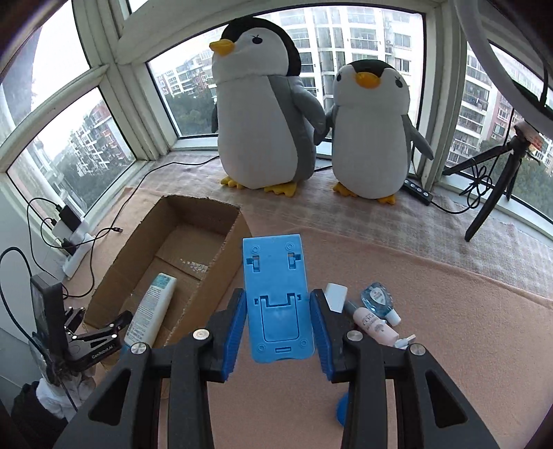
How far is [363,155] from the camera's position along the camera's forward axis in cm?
25.8

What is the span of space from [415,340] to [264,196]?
31.3 centimetres

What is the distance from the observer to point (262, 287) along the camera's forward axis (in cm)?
11.9

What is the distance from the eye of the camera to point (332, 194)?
33.9 cm

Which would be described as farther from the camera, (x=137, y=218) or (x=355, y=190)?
(x=137, y=218)

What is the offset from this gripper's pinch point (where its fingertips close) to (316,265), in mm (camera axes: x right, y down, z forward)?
(48, -4, 137)

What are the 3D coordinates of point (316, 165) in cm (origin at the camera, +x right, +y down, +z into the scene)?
(7.5, -14.3, 38.9)

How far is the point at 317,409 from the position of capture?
165mm

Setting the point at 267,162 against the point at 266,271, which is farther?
the point at 267,162

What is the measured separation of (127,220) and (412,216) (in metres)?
0.57

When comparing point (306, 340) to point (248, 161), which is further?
point (248, 161)

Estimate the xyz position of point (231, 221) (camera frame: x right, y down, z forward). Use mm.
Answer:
(-63, -26, 285)

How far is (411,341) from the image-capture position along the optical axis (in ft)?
0.57

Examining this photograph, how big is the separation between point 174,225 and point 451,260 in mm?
447

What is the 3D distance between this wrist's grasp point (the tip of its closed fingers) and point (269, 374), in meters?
0.13

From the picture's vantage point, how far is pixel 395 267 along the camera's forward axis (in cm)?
24.3

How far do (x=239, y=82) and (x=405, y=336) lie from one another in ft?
1.26

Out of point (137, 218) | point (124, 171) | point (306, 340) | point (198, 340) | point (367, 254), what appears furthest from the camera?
point (124, 171)

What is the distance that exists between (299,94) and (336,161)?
0.377ft

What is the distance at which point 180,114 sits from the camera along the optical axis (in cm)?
49.0

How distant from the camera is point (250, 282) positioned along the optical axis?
120 mm

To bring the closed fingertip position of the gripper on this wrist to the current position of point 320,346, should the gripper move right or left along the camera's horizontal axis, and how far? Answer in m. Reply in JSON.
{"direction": "right", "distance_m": 0.018}

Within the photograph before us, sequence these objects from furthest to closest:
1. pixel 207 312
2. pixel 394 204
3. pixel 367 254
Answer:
pixel 394 204 > pixel 367 254 > pixel 207 312

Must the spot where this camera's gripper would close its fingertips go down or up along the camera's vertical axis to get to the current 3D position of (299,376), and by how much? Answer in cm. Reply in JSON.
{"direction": "down", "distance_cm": 10.7}

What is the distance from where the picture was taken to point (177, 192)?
424 mm

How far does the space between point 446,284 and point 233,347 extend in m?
0.27

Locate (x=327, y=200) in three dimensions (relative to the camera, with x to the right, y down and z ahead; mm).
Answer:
(79, -64, 333)
